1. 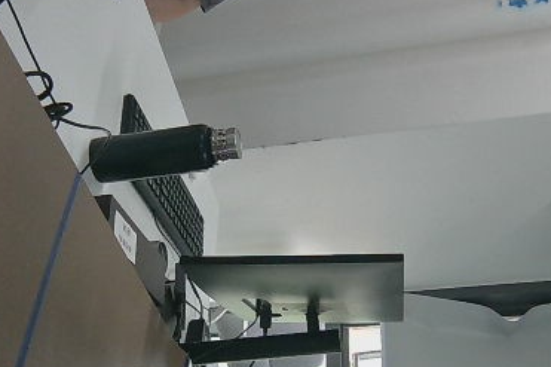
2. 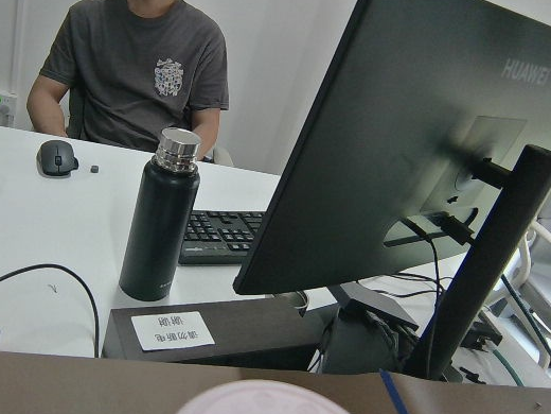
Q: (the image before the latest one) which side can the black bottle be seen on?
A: left
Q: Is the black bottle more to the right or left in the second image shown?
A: left
